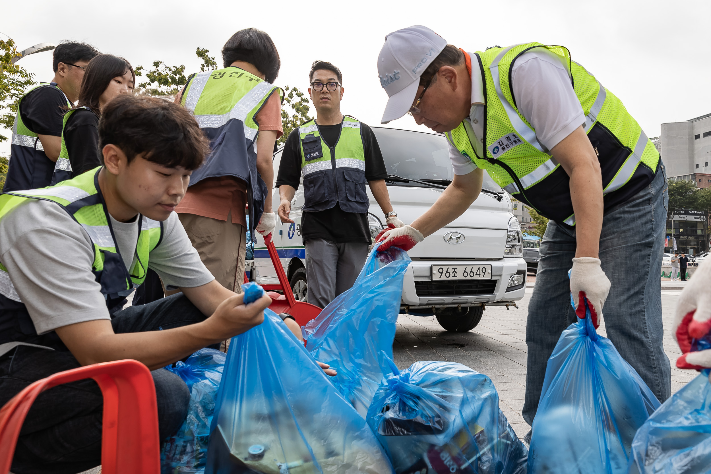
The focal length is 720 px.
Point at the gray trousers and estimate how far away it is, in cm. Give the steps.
Position in the image: (332, 268)
Endpoints: (308, 301), (350, 242)
Span in the image = sqrt((350 - 308)^2 + (301 - 242)^2) = 72 px
True span: about 33.9 cm
Distance from the camera = focal length * true span / span in the image = 720 * 33.9 / 72 = 339.0 cm
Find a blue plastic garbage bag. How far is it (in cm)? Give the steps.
Position in the image: (362, 327)
Endpoints: (340, 391), (387, 249)
Span in the image = sqrt((387 - 340)^2 + (391 - 249)^2) = 150 px
True span: about 44.5 cm
Distance from the camera = focal length * true span / span in the image = 720 * 44.5 / 150 = 213.6 cm
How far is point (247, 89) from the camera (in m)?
2.559
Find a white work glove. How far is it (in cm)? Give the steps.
Position in the image: (589, 288)
Endpoints: (585, 256), (595, 328)
Span in the image = sqrt((595 - 585)^2 + (328 - 256)^2) = 73 px
True span: about 18.0 cm
Distance from the camera = focal length * true span / span in the image = 720 * 18.0 / 73 = 177.5 cm
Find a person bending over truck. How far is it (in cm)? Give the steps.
Position in the image: (548, 176)
Endpoints: (420, 26), (670, 386)
Span in the image = sqrt((670 - 420)^2 + (386 - 26)^2) = 438 px
True span: about 118.0 cm
Distance from the camera = focal length * true span / span in the image = 720 * 118.0 / 438 = 194.0 cm
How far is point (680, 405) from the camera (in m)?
1.441
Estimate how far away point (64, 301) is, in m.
1.560
